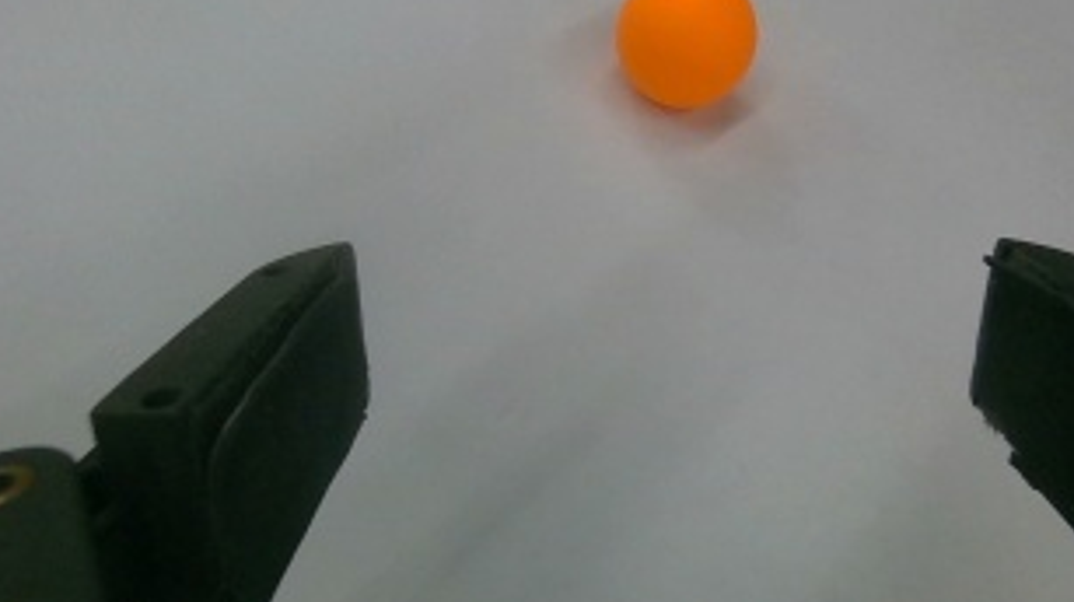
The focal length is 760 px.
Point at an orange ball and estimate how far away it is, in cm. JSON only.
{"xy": [690, 26], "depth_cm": 20.2}
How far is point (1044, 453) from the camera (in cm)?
7.2
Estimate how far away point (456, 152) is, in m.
0.21
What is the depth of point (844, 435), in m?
0.17
